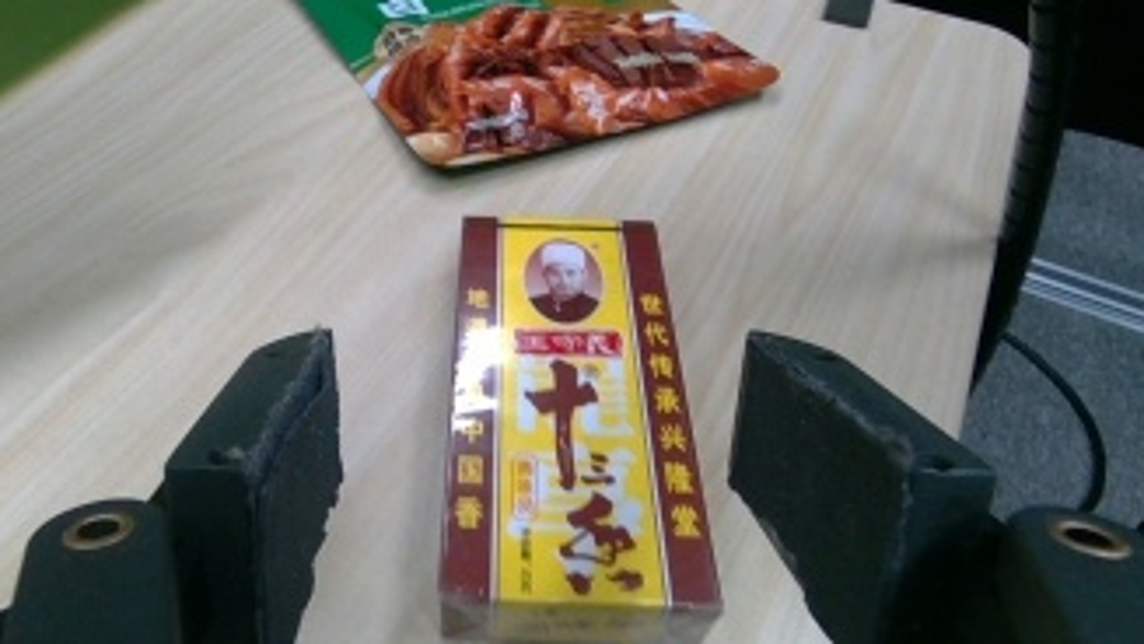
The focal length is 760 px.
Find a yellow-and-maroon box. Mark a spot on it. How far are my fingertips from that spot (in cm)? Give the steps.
Where the fingertips would meet: at (536, 390), depth ≈ 11.4 cm
Yellow-and-maroon box: at (575, 428), depth ≈ 18.1 cm
Forward = object depth - fingertip depth = 18.1 - 11.4 = 6.7 cm
Right of the fingertips ≈ 1.5 cm
Down from the fingertips ≈ 1.4 cm
Straight-line distance = sqrt(forward^2 + right^2 + down^2) = sqrt(6.7^2 + 1.5^2 + 1.4^2) = 7.0 cm
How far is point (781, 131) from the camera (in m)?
0.30
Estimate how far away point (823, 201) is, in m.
0.28
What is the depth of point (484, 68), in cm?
30.8
